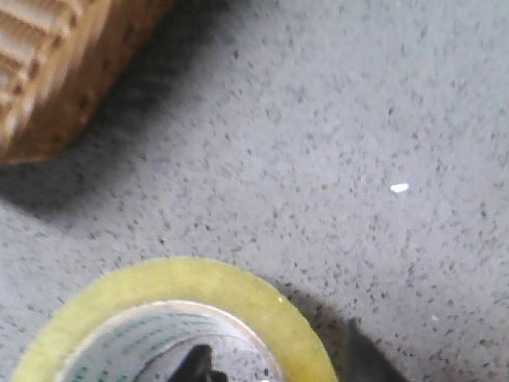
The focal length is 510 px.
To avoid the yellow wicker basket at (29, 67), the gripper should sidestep right.
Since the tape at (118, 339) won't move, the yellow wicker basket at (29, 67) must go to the right in the image to meet it.
